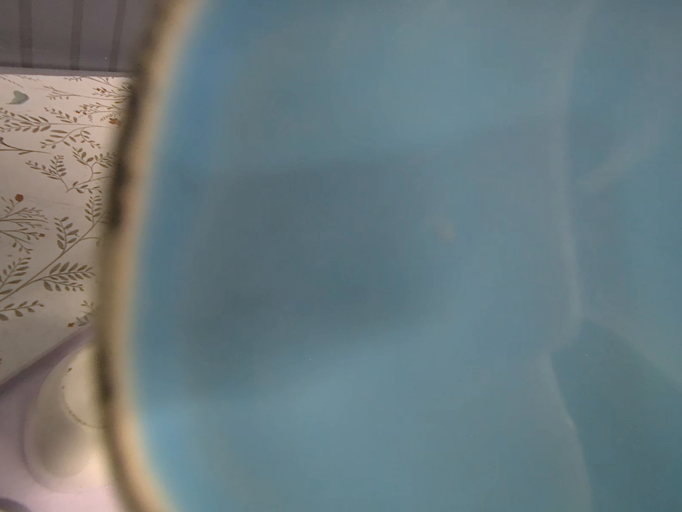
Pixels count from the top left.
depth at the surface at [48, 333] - 0.231 m.
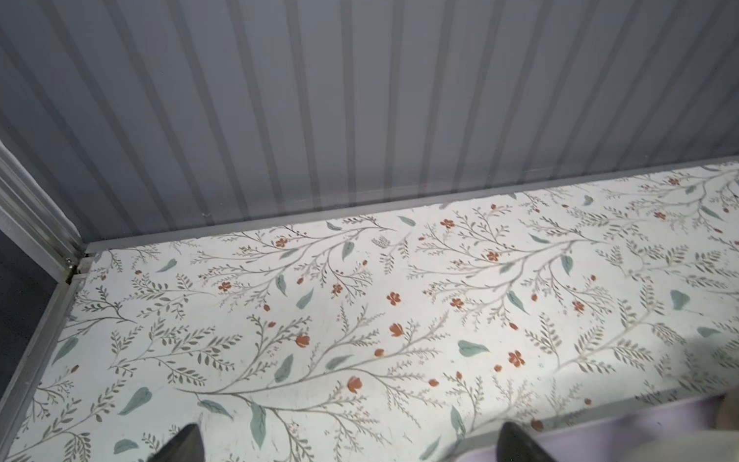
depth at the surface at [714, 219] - 0.493 m.
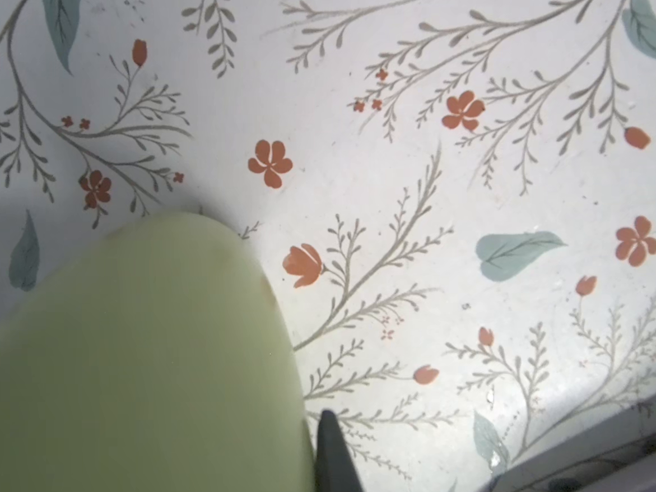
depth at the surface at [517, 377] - 0.163 m.
